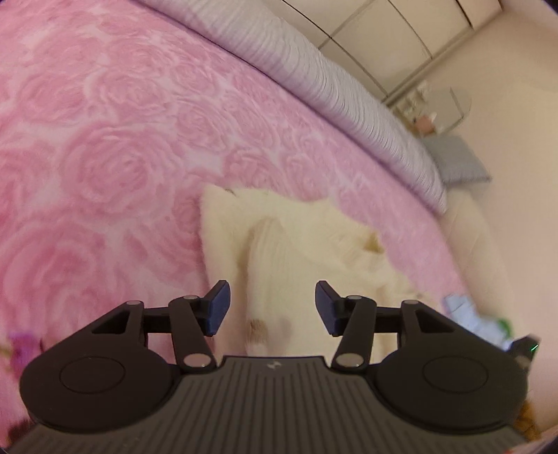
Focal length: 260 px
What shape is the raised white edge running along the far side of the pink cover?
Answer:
It is long and rounded, like a padded roll.
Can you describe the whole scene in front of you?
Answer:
A pink patterned cover is spread over a padded surface that looks like a bed, with a crumpled cream cloth lying on it. Your black gripper reaches in from the bottom of the view, with its two fingers over the cloth. Some blurry items, including something light blue, are visible off to the right.
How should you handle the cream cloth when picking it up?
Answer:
Pinch a raised fold gently and lift slowly, so you don't grab the pink cover beneath it.
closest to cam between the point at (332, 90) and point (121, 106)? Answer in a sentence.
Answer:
Looking at the point at (332, 90) and point (121, 106), what sits nearer the lens is point (121, 106).
